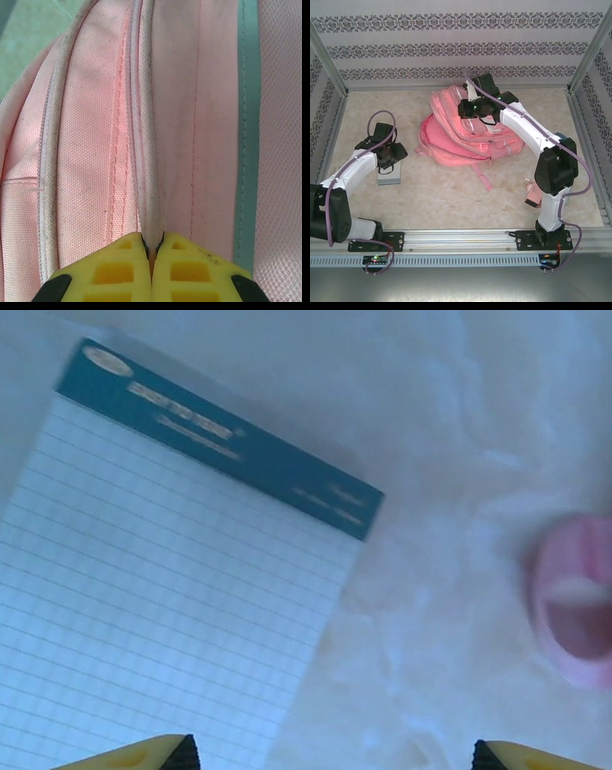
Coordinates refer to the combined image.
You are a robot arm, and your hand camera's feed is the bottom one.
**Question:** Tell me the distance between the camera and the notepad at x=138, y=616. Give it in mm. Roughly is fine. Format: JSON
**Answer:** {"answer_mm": 149}

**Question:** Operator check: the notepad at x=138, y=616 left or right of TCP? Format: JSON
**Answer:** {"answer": "left"}

